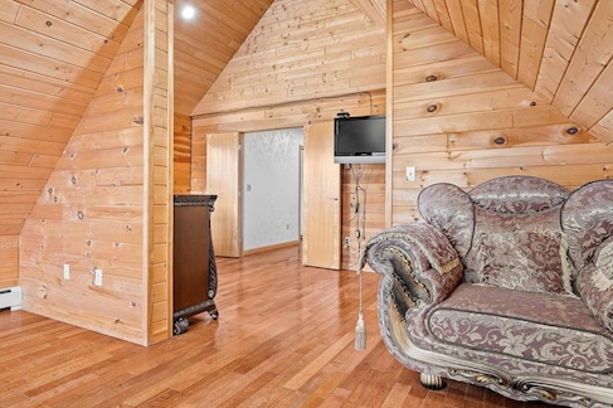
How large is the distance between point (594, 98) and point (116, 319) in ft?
9.80

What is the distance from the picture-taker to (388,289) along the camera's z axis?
76.2 inches

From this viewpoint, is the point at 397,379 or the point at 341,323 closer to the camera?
the point at 397,379

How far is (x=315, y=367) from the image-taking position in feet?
7.28

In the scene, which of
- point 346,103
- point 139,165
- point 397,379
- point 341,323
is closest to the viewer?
point 397,379

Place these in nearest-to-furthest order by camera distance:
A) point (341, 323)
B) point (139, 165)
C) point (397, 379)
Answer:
1. point (397, 379)
2. point (139, 165)
3. point (341, 323)

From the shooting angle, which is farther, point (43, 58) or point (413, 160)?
point (413, 160)

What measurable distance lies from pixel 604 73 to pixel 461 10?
94 centimetres

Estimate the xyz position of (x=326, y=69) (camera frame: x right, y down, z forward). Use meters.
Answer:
(0.24, -1.66, 4.88)

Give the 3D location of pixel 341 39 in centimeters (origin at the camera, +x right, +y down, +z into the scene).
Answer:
(42, -199, 478)

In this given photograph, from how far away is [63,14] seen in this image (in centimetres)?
218

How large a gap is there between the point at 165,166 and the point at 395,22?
204 centimetres

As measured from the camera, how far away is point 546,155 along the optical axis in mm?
2583

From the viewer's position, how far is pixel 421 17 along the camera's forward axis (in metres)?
2.94

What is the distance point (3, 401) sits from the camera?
5.92 feet

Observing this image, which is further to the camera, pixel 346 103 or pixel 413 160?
pixel 346 103

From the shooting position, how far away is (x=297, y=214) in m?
7.53

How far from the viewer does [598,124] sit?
7.26 ft

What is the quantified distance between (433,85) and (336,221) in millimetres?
2346

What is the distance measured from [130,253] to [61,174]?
3.33ft

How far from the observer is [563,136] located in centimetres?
253

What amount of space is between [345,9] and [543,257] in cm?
374

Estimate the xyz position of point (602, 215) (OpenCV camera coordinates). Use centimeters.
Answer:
(154, 6, 212)
